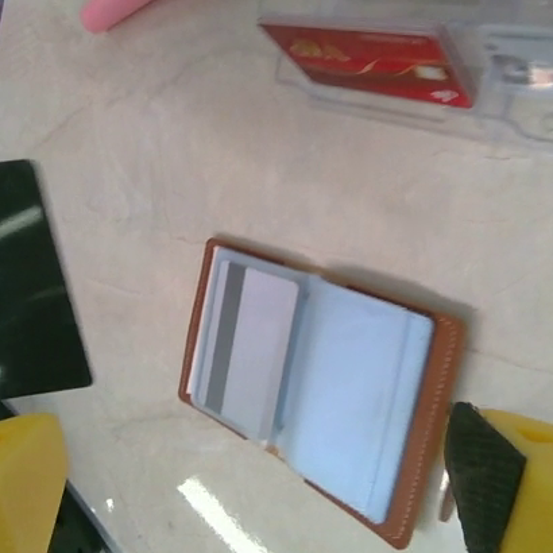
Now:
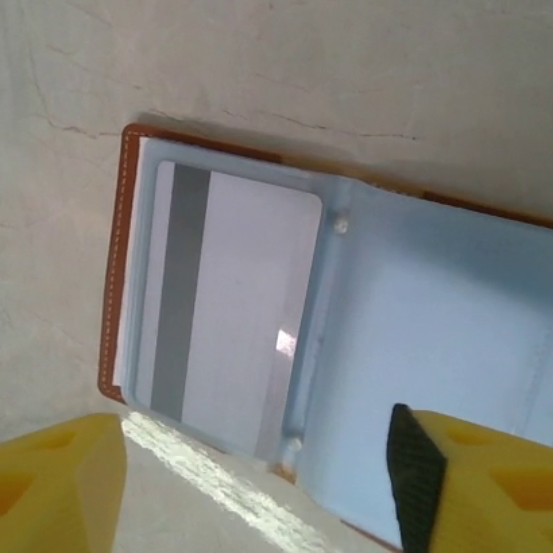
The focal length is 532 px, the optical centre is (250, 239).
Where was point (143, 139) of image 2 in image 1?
[216, 247]
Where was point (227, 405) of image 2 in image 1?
[246, 405]
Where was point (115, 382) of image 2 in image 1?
[187, 391]
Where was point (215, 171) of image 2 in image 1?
[249, 268]
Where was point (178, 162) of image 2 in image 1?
[231, 261]
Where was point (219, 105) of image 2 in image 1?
[256, 232]
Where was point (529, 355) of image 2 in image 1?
[392, 376]
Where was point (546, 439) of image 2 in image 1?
[400, 425]
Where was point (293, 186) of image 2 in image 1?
[285, 278]
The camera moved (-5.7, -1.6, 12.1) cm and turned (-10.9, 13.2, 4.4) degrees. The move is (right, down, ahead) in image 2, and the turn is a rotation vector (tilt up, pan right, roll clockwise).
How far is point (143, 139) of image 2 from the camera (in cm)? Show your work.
Match in image 1: (216, 247)
Lens distortion: small
Without the rotation = (216, 247) rotated by (10.9, -13.2, -4.4) degrees = (84, 150)
Shift in x = 84 - 143 = -59 px
Pixels from centre = 84 - 250 = -166 px
Depth = (focal length * move right - pixels from centre * move ahead) / shift = (532 * (-5.7) - (-166) * 12.1) / (-59) = (-3032.4 - (-2008.6)) / (-59) = -1023.8 / (-59) = 17.4 cm
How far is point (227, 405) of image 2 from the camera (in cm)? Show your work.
Match in image 1: (246, 405)
Lens distortion: small
Without the rotation = (246, 405) rotated by (10.9, -13.2, -4.4) degrees = (132, 306)
Shift in y = 306 - 405 = -99 px
Pixels from centre = 306 - 239 = 67 px
Depth = (focal length * move down - pixels from centre * move ahead) / shift = (532 * (-1.6) - 67 * 12.1) / (-99) = (-851.2 - 810.7) / (-99) = -1661.9 / (-99) = 16.8 cm
